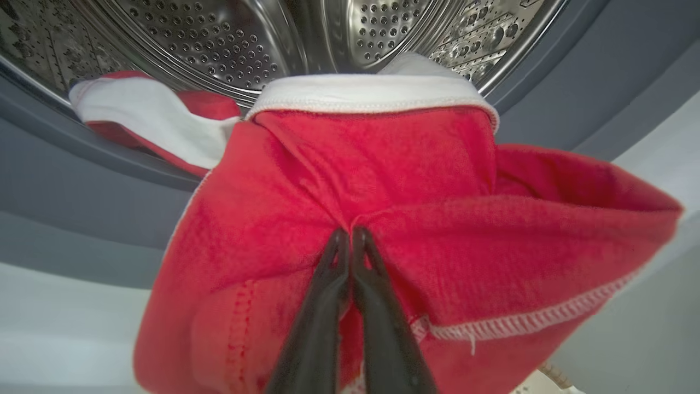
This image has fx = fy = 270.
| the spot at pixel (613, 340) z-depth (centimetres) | 40.3 |
